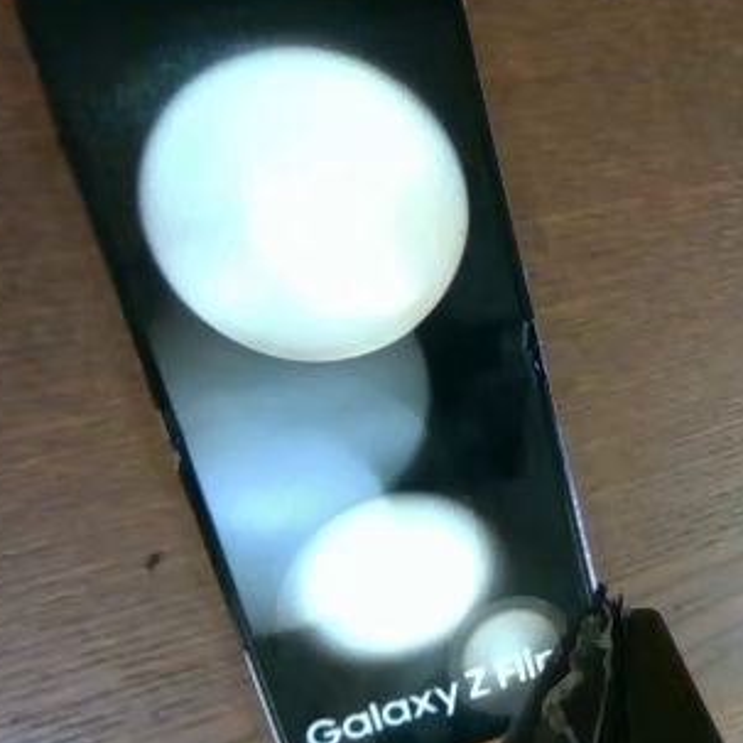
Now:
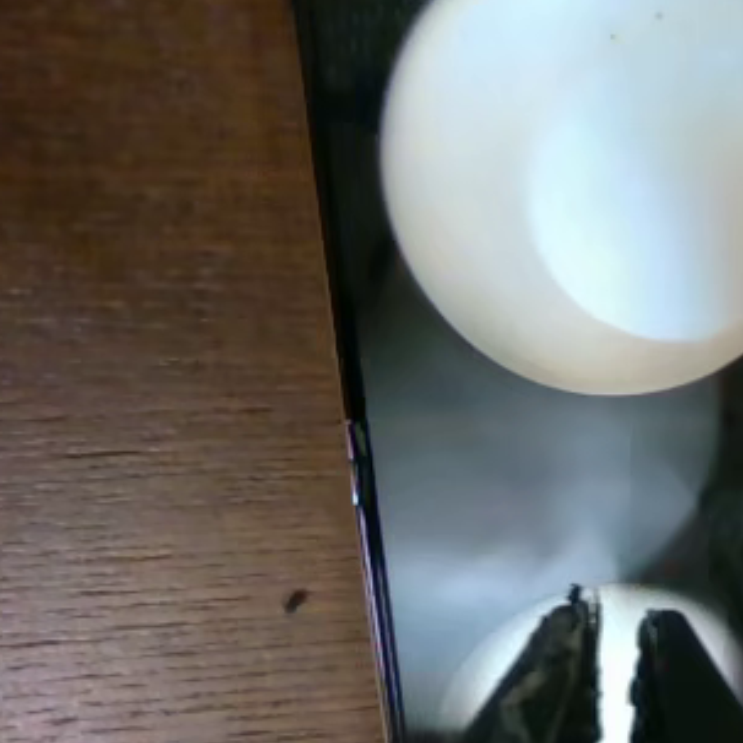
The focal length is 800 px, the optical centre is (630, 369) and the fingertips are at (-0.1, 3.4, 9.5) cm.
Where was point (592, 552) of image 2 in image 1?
[360, 475]
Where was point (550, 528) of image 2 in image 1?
[326, 462]
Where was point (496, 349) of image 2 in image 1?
[256, 341]
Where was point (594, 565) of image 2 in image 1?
[364, 484]
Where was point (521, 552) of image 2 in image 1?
[310, 484]
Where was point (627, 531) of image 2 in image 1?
[382, 455]
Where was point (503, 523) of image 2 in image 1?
[290, 465]
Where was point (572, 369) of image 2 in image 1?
[315, 344]
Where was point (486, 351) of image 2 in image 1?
[250, 345]
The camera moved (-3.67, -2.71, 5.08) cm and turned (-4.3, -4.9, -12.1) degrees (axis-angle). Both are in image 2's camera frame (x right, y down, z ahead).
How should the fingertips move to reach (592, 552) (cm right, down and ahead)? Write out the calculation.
Same point in image 1: (360, 475)
Lens distortion: small
Without the rotation = (360, 475) rotated by (4.3, 4.9, 12.1) degrees = (425, 363)
Disparity in y = 363 - 552 = -189 px
Pixels from centre = 363 - 369 = -6 px
Depth = (focal length × move down - pixels from centre × move ahead) / disparity = (800 × (-2.71) - (-6) × 5.08) / (-189) = (-2168 - (-30.48)) / (-189) = -2137.52 / (-189) = 11.3 cm
Right of the camera = (x - centre x) × depth / focal length = (592 - 630) × 11.3 / 800 = -0.5 cm
Down from the camera = (y - centre y) × depth / focal length = (552 - 369) × 11.3 / 800 = 2.6 cm
From the fingertips = (right, down, depth) - fingertips = (-0.5, 2.6, 11.3) - (-0.1, 3.4, 9.5) = (-0.4, -0.8, 1.8) cm
Between the fingers? no
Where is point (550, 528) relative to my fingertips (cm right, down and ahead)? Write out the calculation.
Same point in image 1: (326, 462)
Lens distortion: small
Without the rotation = (326, 462) rotated by (4.3, 4.9, 12.1) degrees = (396, 344)
Disparity in y = 344 - 528 = -184 px
Pixels from centre = 344 - 369 = -25 px
Depth = (focal length × move down - pixels from centre × move ahead) / disparity = (800 × (-2.71) - (-25) × 5.08) / (-184) = (-2168 - (-127)) / (-184) = -2041 / (-184) = 11.1 cm
Right of the camera = (x - centre x) × depth / focal length = (550 - 630) × 11.1 / 800 = -1.1 cm
Down from the camera = (y - centre y) × depth / focal length = (528 - 369) × 11.1 / 800 = 2.2 cm
From the fingertips = (right, down, depth) - fingertips = (-1.1, 2.2, 11.1) - (-0.1, 3.4, 9.5) = (-1.0, -1.2, 1.6) cm
Between the fingers? no
